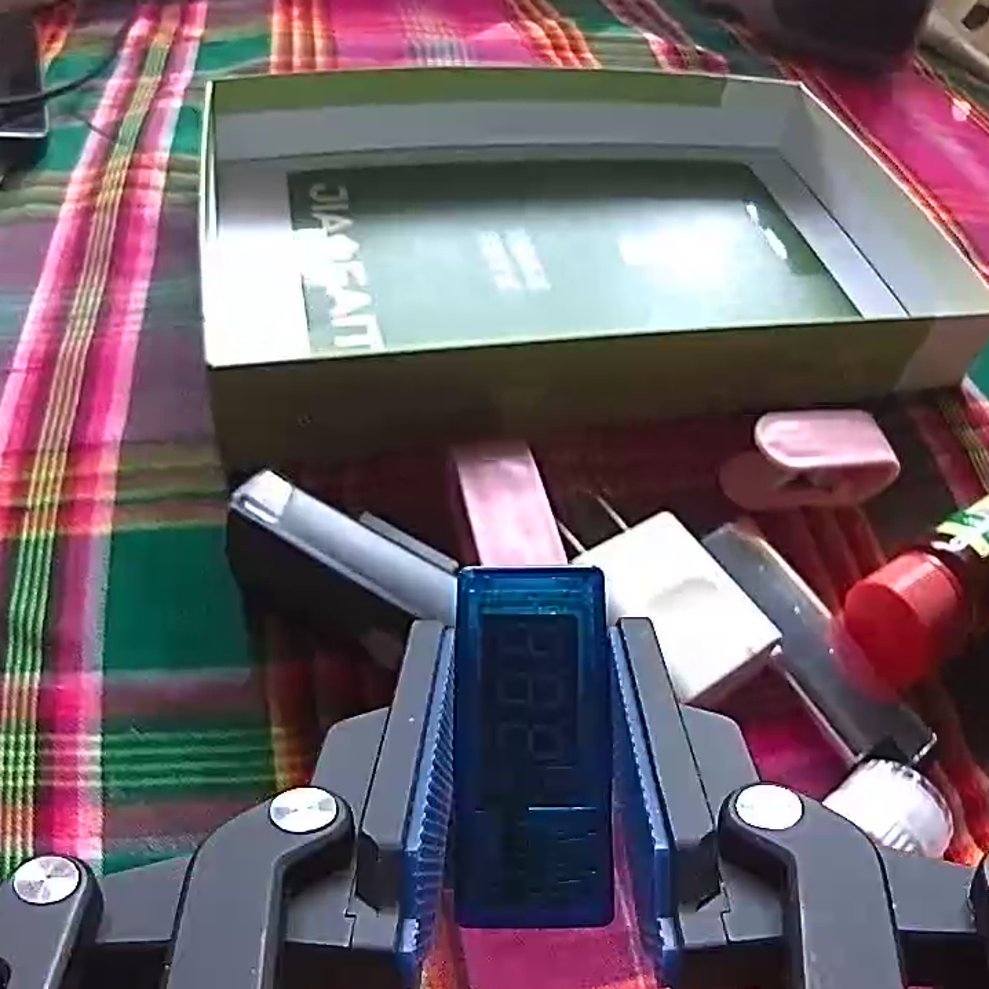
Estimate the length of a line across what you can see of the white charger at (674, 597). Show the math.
Actual size: about 4.2 cm
Edges: (622, 532), (743, 682)
Apparent size = sqrt((743 - 622)^2 + (682 - 532)^2) = 193 px
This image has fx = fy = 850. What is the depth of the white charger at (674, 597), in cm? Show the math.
Depth = focal length * actual size / apparent size = 850 * 4.2 / 193 = 18.5 cm
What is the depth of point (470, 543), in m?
0.176
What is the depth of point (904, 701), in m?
0.173
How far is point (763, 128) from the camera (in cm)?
34.0
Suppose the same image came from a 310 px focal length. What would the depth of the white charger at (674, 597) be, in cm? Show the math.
Depth = focal length * actual size / apparent size = 310 * 4.2 / 193 = 6.7 cm
